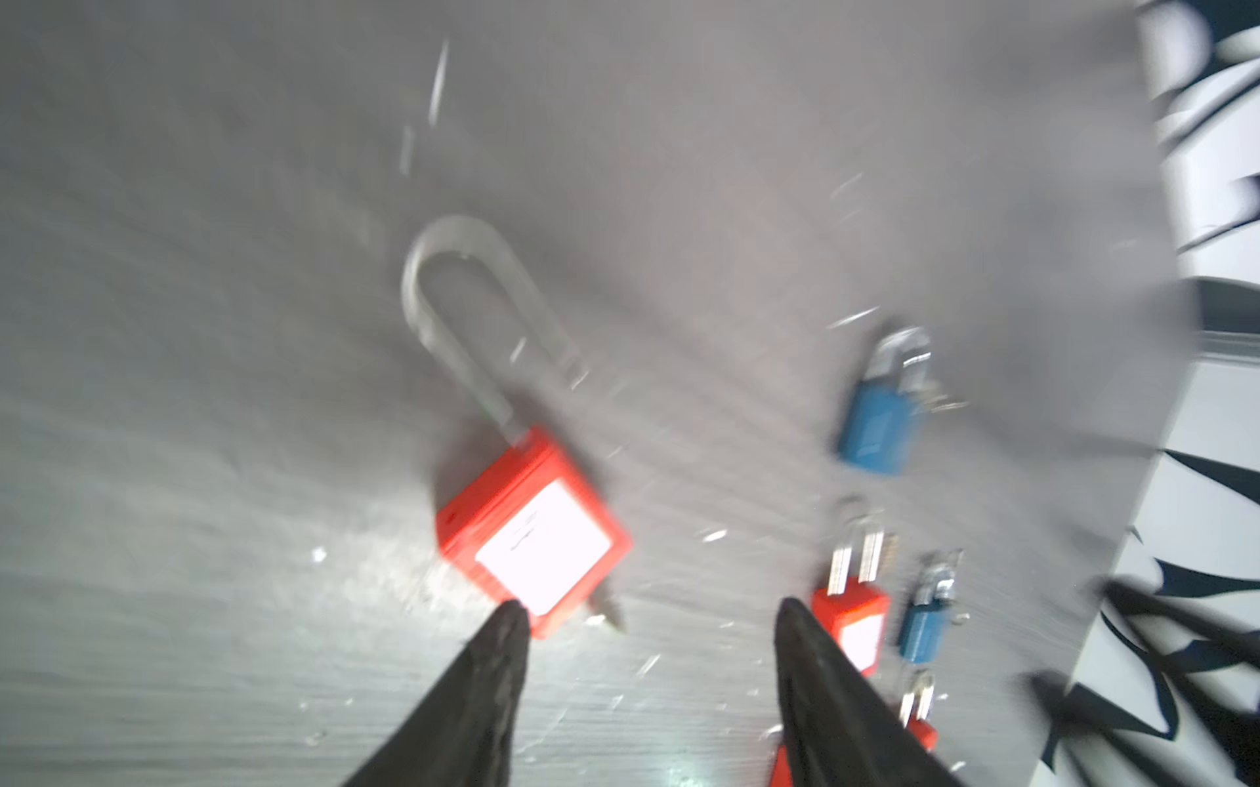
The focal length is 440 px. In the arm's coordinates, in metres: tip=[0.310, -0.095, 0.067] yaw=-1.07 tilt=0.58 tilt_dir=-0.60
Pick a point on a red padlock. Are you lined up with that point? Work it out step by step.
Red padlock: at (531, 536)
Going straight down, the gripper lands at: (563, 524)
Gap right in the picture ≈ -0.011 m
Gap up in the picture ≈ -0.001 m
Picture right, in the arm's axes = (cos(yaw), sin(yaw)) = (cos(-1.07), sin(-1.07)) = (0.480, -0.877)
Picture up, in the arm's axes = (-sin(yaw), cos(yaw)) = (0.877, 0.480)
Move = gap right × picture right + gap up × picture up = -0.011 × (0.480, -0.877) + (-0.001) × (0.877, 0.480) = (-0.006, 0.009) m
New position = tip + move = (0.310, -0.095) + (-0.006, 0.009) = (0.304, -0.086) m
Length of the move = √((-0.006)² + 0.009²) = 0.011 m
Lined up (within 0.02 m)? 0.011 < 0.02, so yes
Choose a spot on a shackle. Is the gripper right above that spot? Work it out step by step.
Shackle: at (461, 236)
Going straight down, the gripper lands at: (563, 524)
Gap right in the picture ≈ -0.020 m
Gap up in the picture ≈ 0.080 m
Picture right, in the arm's axes = (cos(yaw), sin(yaw)) = (cos(-1.07), sin(-1.07)) = (0.480, -0.877)
Picture up, in the arm's axes = (-sin(yaw), cos(yaw)) = (0.877, 0.480)
Move = gap right × picture right + gap up × picture up = -0.020 × (0.480, -0.877) + 0.080 × (0.877, 0.480) = (0.061, 0.056) m
New position = tip + move = (0.310, -0.095) + (0.061, 0.056) = (0.371, -0.039) m
Length of the move = √(0.061² + 0.056²) = 0.083 m
Lined up (within 0.02 m)? 0.083 ≥ 0.02, so no
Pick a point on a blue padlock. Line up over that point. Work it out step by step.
Blue padlock: at (881, 427)
Going straight down, the gripper lands at: (563, 524)
Gap right in the picture ≈ 0.163 m
Gap up in the picture ≈ 0.001 m
Picture right, in the arm's axes = (cos(yaw), sin(yaw)) = (cos(-1.07), sin(-1.07)) = (0.480, -0.877)
Picture up, in the arm's axes = (-sin(yaw), cos(yaw)) = (0.877, 0.480)
Move = gap right × picture right + gap up × picture up = 0.163 × (0.480, -0.877) + 0.001 × (0.877, 0.480) = (0.079, -0.142) m
New position = tip + move = (0.310, -0.095) + (0.079, -0.142) = (0.389, -0.237) m
Length of the move = √(0.079² + (-0.142)²) = 0.162 m
Already lined up (within 0.02 m)? 0.162 ≥ 0.02, so no
